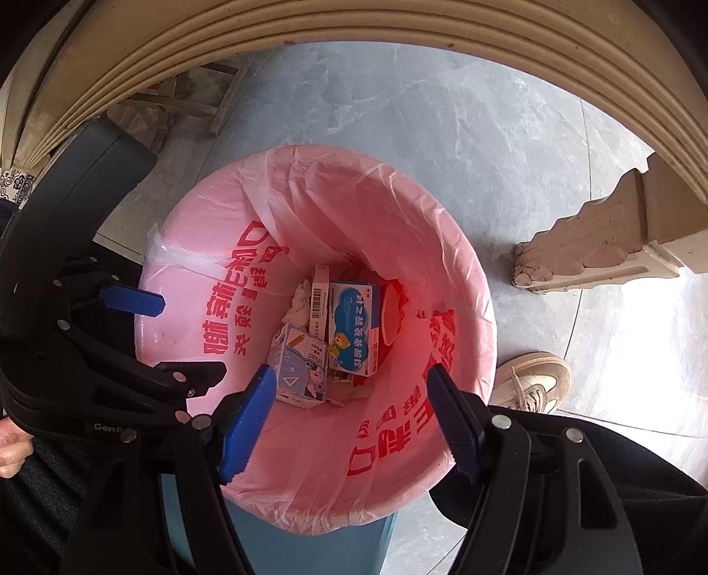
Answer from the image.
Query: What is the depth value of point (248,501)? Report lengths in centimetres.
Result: 14.8
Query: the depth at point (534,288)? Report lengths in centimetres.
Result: 33.9
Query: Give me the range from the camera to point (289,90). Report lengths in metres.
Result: 0.466
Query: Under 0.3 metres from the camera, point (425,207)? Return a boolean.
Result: true
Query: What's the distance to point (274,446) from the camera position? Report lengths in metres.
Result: 0.220
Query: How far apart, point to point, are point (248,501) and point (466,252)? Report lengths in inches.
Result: 8.6
